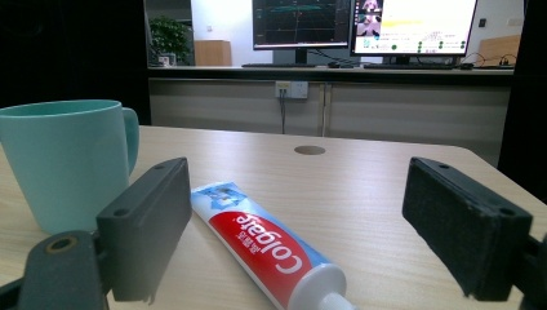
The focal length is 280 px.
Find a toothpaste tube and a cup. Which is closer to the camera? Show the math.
Toothpaste tube: at (301, 280), depth ≈ 13.6 cm
Cup: at (69, 140), depth ≈ 20.0 cm
Depths: 13.6 < 20.0
Answer: toothpaste tube
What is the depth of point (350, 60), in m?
1.692
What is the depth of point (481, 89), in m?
1.219
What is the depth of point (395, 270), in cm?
18.8
